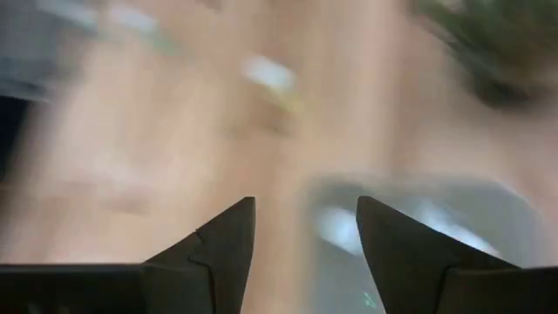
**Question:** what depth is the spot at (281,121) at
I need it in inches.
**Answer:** 12.0

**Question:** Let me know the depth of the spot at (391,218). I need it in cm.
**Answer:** 8.5

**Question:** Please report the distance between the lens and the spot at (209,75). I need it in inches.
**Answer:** 13.8

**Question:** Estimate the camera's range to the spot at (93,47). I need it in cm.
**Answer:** 42.8

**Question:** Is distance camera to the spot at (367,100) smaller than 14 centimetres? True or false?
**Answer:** False.

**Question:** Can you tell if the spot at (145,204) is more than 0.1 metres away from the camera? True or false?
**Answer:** True.

